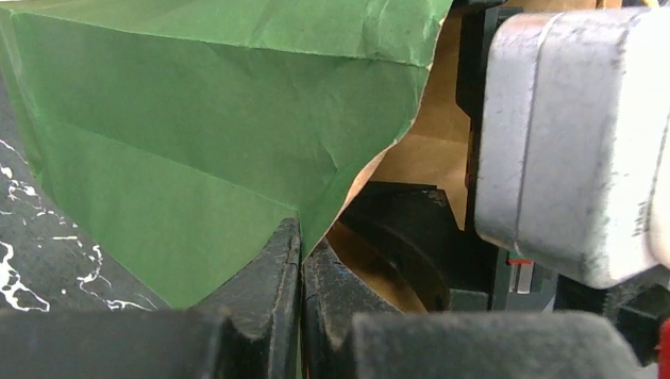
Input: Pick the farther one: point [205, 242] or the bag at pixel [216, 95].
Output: Point [205, 242].
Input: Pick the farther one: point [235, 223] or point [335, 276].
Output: Point [235, 223].
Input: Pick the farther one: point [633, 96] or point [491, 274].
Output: Point [491, 274].
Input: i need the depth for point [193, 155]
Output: It's roughly 0.165 m from the lens.
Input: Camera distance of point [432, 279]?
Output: Around 0.155 m.
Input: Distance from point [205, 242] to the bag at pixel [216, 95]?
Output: About 0.057 m.
